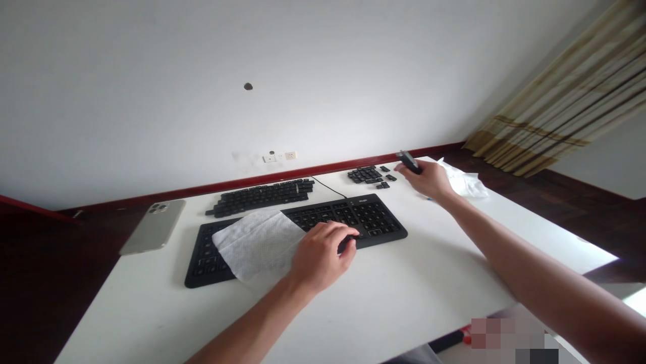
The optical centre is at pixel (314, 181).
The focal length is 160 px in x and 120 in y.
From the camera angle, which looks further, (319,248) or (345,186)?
(345,186)

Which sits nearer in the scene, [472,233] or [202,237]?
[472,233]

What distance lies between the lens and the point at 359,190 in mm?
440

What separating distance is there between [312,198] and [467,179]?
0.473m

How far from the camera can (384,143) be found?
136.2 centimetres

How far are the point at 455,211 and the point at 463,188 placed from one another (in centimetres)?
22.1

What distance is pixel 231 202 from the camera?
41.0cm

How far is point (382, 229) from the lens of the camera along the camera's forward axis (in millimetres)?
335

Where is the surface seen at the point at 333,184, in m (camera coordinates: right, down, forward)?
(0.055, 0.013, 0.463)

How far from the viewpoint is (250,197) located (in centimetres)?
42.5

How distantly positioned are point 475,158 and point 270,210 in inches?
95.80

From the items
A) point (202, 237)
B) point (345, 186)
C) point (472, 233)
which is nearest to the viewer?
point (472, 233)

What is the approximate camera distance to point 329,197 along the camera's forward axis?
0.419 metres

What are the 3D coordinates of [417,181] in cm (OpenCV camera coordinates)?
(21.3, 0.1, 32.3)

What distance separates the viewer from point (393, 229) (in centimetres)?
33.3

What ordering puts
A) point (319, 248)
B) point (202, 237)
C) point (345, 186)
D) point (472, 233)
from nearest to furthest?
point (319, 248), point (472, 233), point (202, 237), point (345, 186)

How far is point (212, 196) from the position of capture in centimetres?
43.5

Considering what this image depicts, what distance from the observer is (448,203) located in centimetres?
29.6

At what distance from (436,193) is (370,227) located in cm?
15.9

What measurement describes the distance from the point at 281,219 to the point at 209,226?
0.522ft

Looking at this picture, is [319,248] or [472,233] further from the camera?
[472,233]

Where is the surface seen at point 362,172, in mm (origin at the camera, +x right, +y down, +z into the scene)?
(153, -38, 502)

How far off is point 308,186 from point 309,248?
0.772ft
